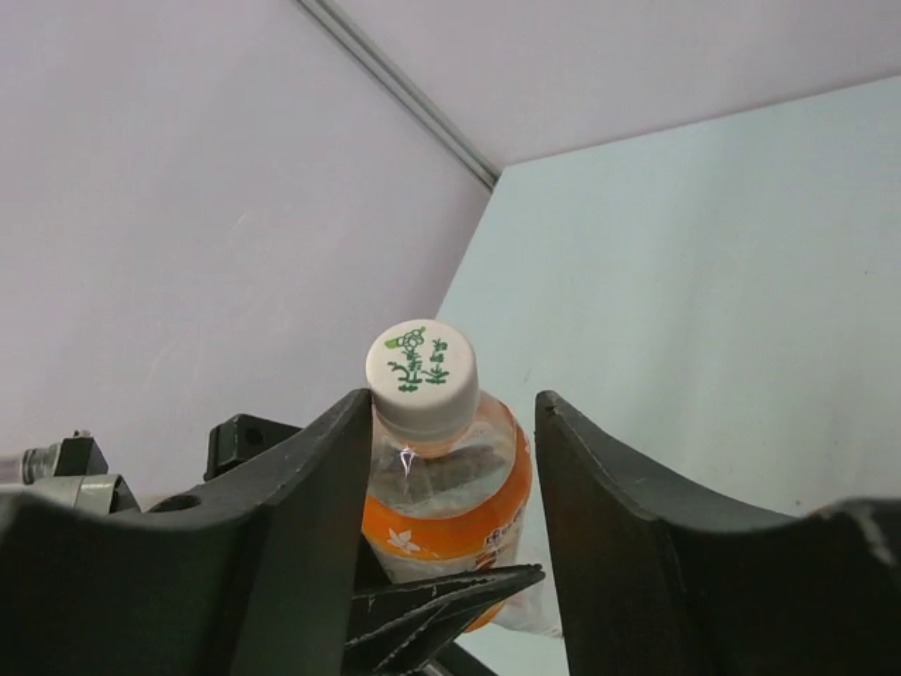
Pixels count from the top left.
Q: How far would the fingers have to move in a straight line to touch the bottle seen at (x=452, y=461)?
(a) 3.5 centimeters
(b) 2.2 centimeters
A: (a)
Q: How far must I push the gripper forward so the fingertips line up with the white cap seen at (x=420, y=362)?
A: 1.0 centimeters
